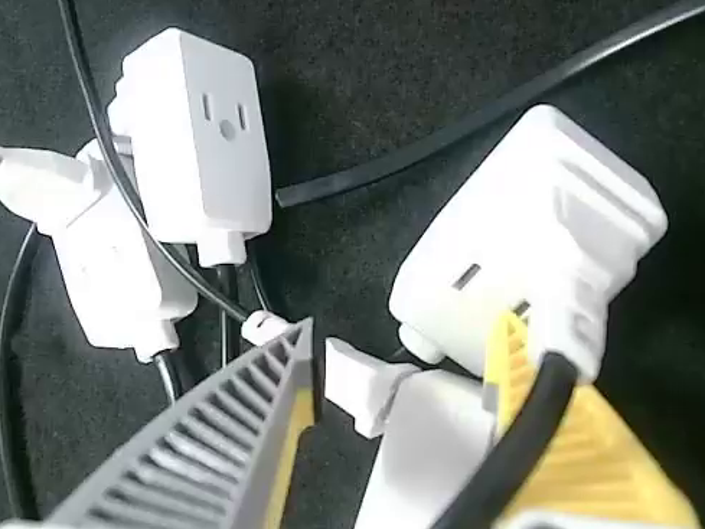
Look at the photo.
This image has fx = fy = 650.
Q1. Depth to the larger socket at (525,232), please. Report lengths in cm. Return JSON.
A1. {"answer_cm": 11.5}

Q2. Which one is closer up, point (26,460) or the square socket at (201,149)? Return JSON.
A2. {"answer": "square socket at (201,149)"}

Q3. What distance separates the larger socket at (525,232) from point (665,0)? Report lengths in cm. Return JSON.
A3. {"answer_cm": 7.1}

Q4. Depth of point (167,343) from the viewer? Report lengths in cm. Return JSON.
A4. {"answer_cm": 17.6}

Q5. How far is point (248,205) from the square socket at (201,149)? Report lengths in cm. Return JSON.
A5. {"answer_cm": 1.7}

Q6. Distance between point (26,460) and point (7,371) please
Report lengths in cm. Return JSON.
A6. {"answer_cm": 3.0}

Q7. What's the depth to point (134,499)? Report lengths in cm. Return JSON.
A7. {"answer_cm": 8.4}

